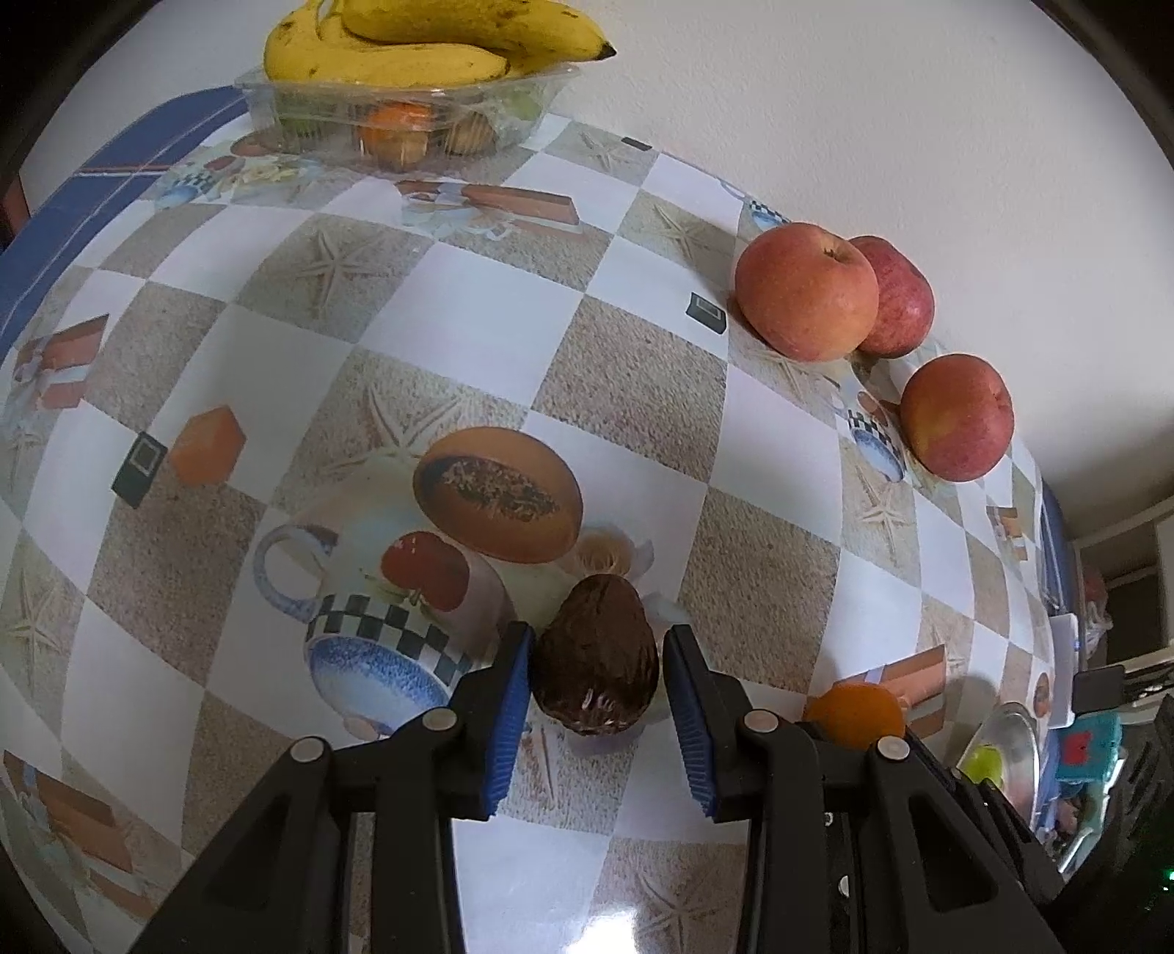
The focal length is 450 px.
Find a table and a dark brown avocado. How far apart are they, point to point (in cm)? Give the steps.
Table: at (469, 323), depth: about 14.9 cm
Dark brown avocado: at (593, 656), depth: about 11.3 cm
Offset in the image plane: about 11.5 cm
Depth offset = 14.9 - 11.3 = 3.6 cm
Total distance = sqrt(offset in the image plane^2 + depth offset^2) = sqrt(11.5^2 + 3.6^2) = 12.1 cm
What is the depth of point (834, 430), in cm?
19.5
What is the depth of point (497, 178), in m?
0.187
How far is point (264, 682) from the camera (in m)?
0.099
